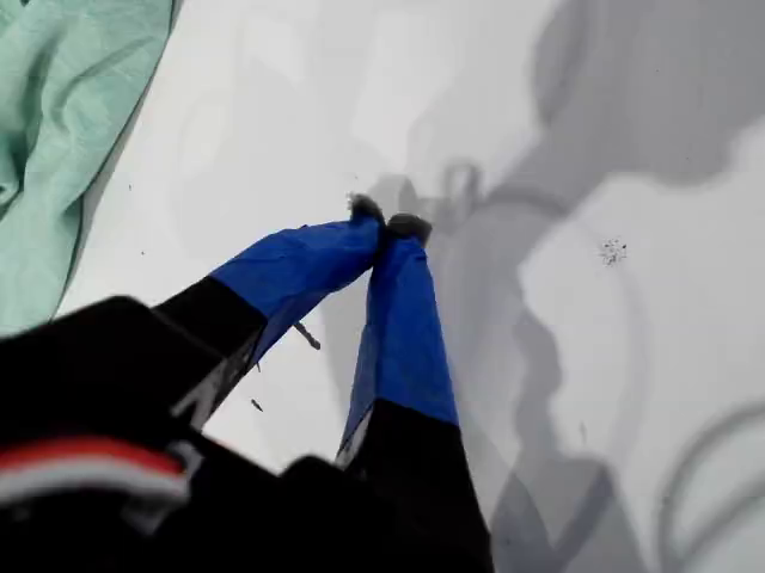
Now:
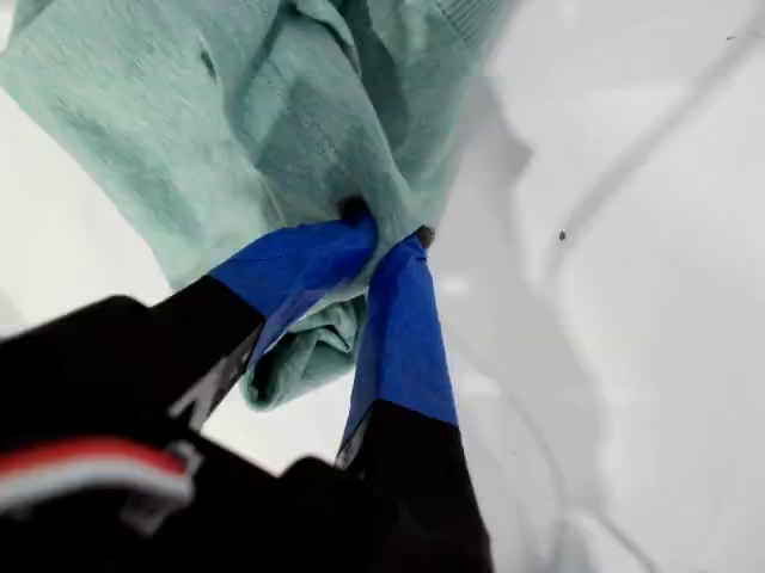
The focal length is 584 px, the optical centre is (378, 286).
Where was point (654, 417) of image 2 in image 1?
[494, 100]
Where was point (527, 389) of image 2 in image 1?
[350, 125]
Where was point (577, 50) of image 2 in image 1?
out of view
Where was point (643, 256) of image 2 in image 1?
out of view
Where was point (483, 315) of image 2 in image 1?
[293, 42]
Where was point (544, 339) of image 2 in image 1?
[355, 41]
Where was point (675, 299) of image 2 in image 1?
out of view
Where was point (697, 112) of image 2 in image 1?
out of view
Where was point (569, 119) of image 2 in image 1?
out of view
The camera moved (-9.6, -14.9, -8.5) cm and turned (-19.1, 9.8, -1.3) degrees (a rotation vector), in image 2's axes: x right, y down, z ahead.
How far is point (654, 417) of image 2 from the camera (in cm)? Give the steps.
Same point in image 1: (494, 100)
Lens distortion: small
Corrected for the turn = (494, 100) rotated by (19.1, -9.8, 1.3) degrees = (411, -141)
Parallax in y = -141 - 417 = -558 px
Pixels from centre = -141 - 286 = -427 px
Depth = (focal length · move down - pixels from centre · move ahead) / parallax = (584 · (-14.9) - (-427) · (-8.5)) / (-558) = (-8701.6 - 3629.5) / (-558) = -12331.1 / (-558) = 22.1 cm
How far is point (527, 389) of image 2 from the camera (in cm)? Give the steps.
Same point in image 1: (350, 125)
Lens distortion: small
Corrected for the turn = (350, 125) rotated by (19.1, -9.8, 1.3) degrees = (240, -126)
Parallax in y = -126 - 389 = -515 px
Pixels from centre = -126 - 286 = -412 px
Depth = (focal length · move down - pixels from centre · move ahead) / parallax = (584 · (-14.9) - (-412) · (-8.5)) / (-515) = (-8701.6 - 3502) / (-515) = -12203.6 / (-515) = 23.7 cm
